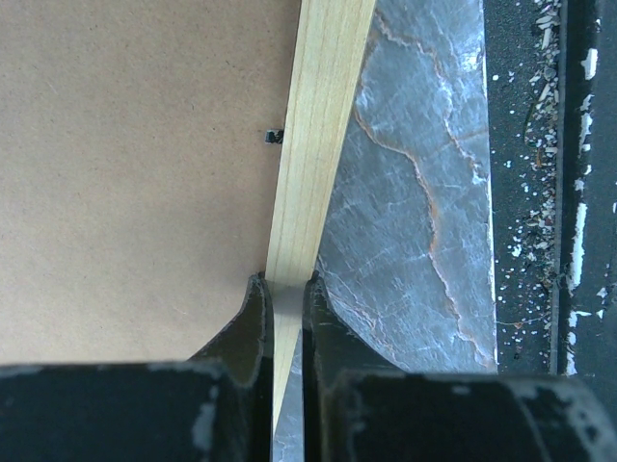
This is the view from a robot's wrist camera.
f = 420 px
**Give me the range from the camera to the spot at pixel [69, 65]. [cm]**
12.4 cm

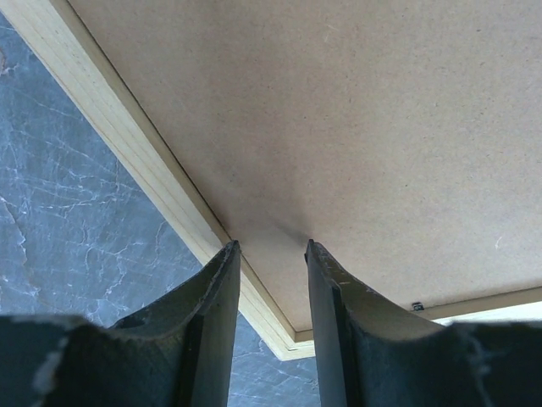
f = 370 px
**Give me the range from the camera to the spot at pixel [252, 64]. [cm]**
11.3 cm

